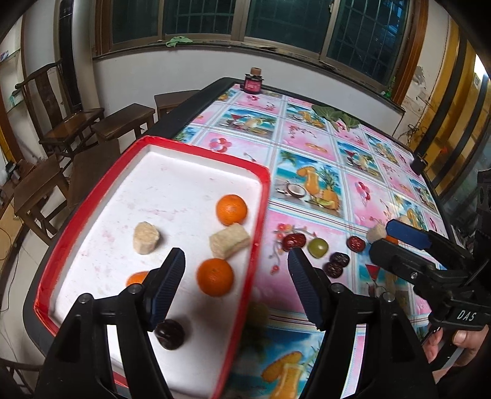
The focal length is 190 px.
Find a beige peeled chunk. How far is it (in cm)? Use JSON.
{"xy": [232, 238], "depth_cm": 18.6}
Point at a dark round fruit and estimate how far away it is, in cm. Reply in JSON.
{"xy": [169, 333], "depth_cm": 12.0}
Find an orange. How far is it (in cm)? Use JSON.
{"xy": [215, 273], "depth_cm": 15.6}
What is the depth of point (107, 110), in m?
1.48
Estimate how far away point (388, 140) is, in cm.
52.9
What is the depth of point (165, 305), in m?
0.08
